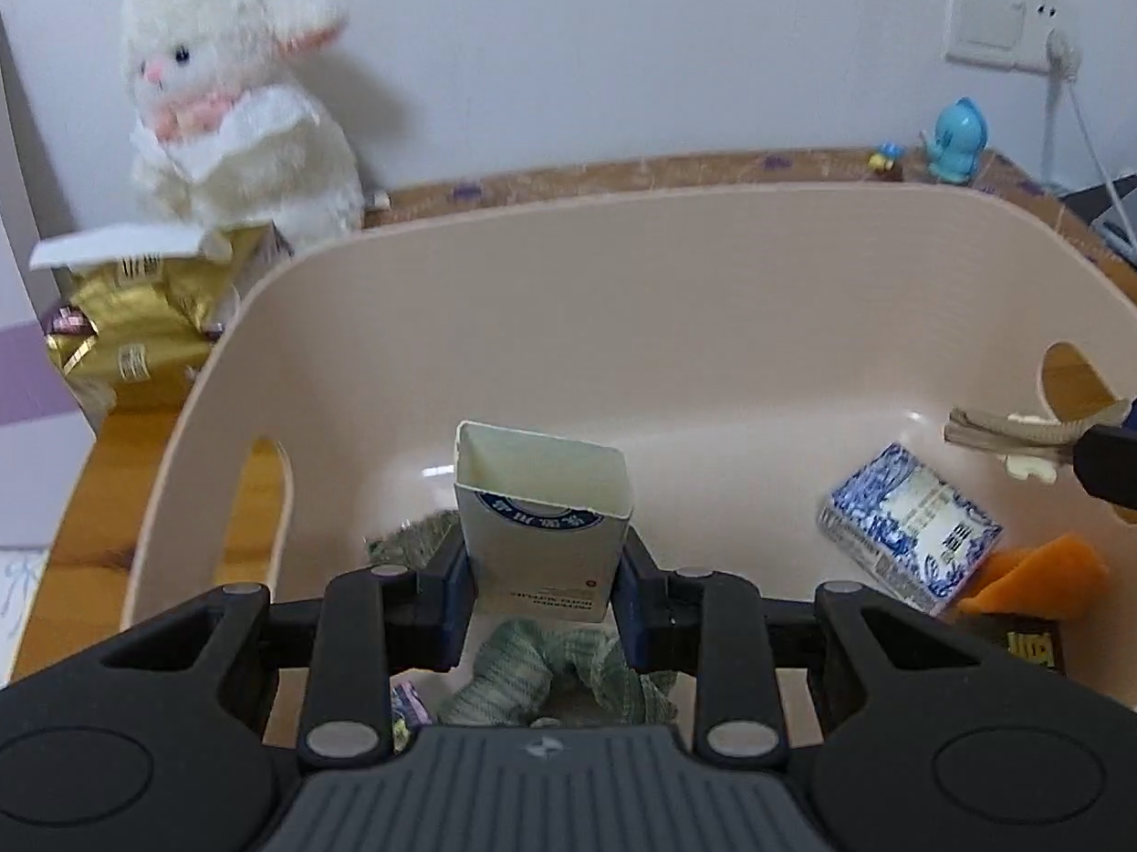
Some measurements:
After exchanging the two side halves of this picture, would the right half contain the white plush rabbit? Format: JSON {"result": "yes"}
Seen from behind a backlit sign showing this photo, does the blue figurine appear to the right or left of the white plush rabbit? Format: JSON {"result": "left"}
